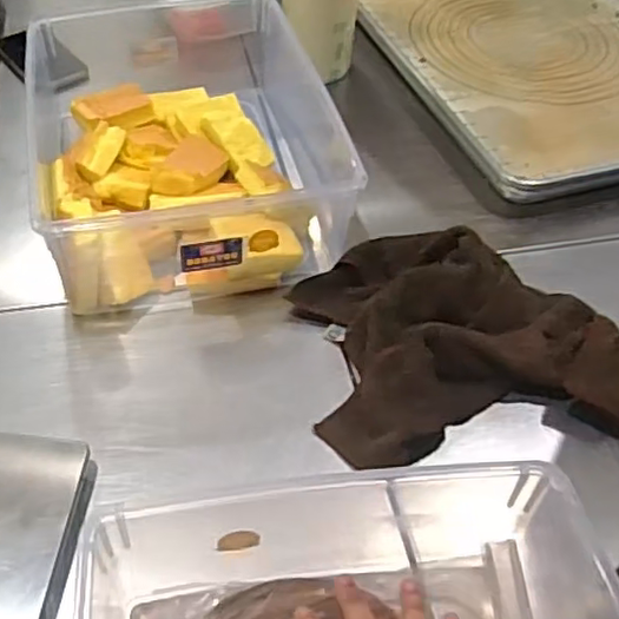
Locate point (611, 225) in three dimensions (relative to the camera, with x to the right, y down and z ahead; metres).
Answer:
(0.283, -0.082, 0.724)

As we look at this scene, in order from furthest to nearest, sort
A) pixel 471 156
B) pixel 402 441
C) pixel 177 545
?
pixel 471 156 → pixel 402 441 → pixel 177 545

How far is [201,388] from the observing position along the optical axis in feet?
2.010

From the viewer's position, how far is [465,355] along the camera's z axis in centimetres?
60.5

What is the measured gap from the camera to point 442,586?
20.35 inches

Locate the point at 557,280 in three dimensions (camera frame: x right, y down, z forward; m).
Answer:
(0.252, -0.033, 0.784)

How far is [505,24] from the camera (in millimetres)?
999

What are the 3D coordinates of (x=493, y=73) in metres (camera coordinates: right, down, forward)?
(0.231, -0.301, 0.936)

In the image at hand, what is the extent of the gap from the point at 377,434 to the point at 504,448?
10.3 cm

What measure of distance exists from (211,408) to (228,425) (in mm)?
21

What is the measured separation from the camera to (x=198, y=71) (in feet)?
3.021

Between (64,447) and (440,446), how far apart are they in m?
0.296

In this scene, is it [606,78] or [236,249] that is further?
[606,78]

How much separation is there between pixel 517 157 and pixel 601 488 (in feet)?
1.297

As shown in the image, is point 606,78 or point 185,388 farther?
point 606,78

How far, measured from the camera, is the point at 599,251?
747mm

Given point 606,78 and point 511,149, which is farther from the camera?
point 606,78

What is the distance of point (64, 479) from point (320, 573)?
7.64 inches

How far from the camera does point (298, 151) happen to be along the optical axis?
0.813m

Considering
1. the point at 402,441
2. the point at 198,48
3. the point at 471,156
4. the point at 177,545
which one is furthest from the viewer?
the point at 198,48

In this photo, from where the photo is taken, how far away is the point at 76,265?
23.99 inches

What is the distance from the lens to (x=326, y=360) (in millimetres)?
639

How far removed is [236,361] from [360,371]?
107 millimetres
